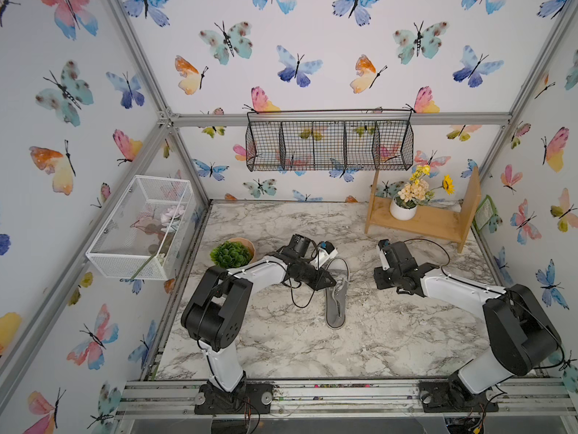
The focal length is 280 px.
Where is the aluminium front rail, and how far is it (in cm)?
(334, 399), 76.3 cm
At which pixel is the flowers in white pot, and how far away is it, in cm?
(404, 205), 102.1 cm
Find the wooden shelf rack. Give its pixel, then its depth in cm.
(453, 222), 106.5 cm
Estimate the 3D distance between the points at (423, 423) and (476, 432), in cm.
13.6
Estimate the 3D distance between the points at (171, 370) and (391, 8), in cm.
118.7
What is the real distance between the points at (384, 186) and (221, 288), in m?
0.86
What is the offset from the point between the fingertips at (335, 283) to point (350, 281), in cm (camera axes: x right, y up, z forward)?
5.7, -0.8, 6.7
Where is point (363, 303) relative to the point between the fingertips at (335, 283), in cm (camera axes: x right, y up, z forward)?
9.5, -7.3, 2.5
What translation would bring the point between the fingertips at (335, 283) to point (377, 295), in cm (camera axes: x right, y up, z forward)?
14.9, -5.1, 4.8
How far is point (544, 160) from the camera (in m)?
0.84
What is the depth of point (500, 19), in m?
0.76
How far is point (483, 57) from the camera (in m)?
0.83
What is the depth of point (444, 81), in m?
0.89
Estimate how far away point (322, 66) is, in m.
0.85
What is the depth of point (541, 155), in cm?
84.0
